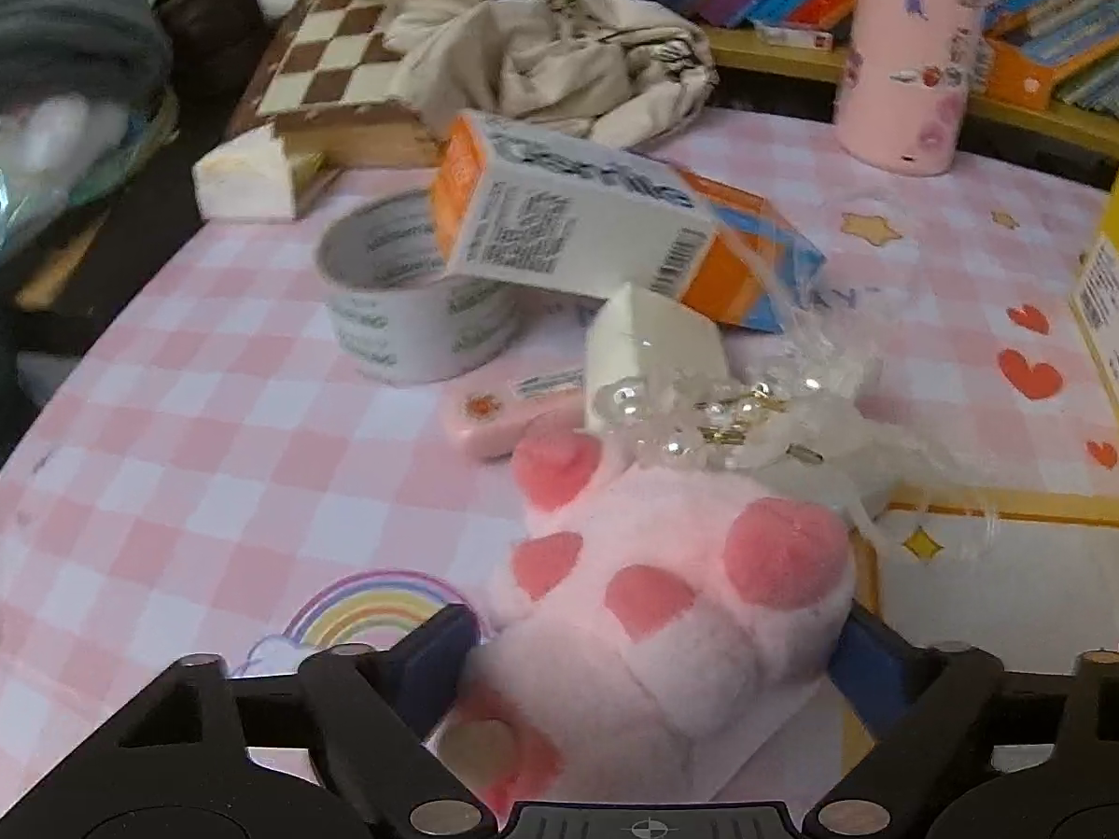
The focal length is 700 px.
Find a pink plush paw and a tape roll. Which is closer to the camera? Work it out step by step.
Pink plush paw: at (679, 595), depth ≈ 11.8 cm
Tape roll: at (390, 325), depth ≈ 23.6 cm
Depths: 11.8 < 23.6
Closer: pink plush paw
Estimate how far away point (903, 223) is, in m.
0.362
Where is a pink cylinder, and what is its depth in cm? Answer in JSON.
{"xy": [917, 54], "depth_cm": 34.8}
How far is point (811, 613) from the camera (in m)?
0.120
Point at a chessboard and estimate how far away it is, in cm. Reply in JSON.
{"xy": [325, 63], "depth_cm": 35.2}
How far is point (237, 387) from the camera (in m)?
0.253
